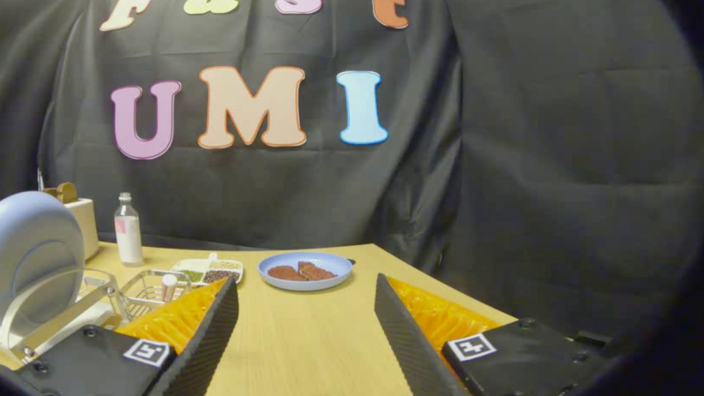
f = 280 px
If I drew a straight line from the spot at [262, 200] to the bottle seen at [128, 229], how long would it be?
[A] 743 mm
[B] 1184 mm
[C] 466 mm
[C] 466 mm
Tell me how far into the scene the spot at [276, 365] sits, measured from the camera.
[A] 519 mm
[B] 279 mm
[B] 279 mm
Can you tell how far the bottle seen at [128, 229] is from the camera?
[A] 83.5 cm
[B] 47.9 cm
[B] 47.9 cm
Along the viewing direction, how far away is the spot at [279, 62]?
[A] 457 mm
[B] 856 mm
[B] 856 mm
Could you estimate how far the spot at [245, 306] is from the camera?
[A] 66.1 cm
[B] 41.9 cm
[B] 41.9 cm
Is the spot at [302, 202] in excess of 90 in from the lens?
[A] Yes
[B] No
[B] No
